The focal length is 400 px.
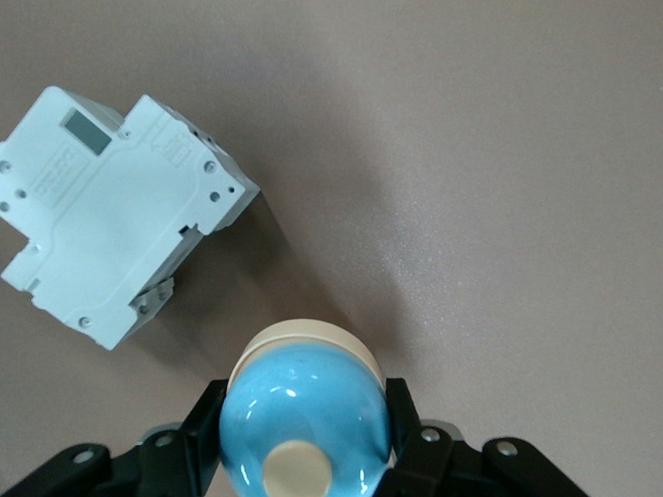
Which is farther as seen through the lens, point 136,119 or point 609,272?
point 609,272

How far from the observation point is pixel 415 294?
17.1 centimetres

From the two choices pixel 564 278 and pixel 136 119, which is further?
pixel 564 278

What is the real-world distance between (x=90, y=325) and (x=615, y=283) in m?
0.209

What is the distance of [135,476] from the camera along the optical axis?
0.103 meters

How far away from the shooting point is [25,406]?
171 millimetres

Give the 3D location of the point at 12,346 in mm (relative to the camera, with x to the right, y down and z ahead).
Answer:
(-135, 41, 167)

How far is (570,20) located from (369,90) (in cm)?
8.5

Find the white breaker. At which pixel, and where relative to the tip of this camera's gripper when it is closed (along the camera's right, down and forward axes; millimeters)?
(113, 228), offset (-60, -67, -36)

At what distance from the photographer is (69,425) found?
0.173m

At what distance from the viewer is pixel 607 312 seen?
0.176 meters

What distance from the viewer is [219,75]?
15.5 centimetres

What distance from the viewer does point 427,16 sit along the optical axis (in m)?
0.155

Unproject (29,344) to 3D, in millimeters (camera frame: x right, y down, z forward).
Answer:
(-128, 40, 167)

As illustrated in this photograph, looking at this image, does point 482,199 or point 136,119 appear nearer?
point 136,119

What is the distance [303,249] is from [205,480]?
8.8 cm

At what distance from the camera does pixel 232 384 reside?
133mm

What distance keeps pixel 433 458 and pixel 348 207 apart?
9.7cm
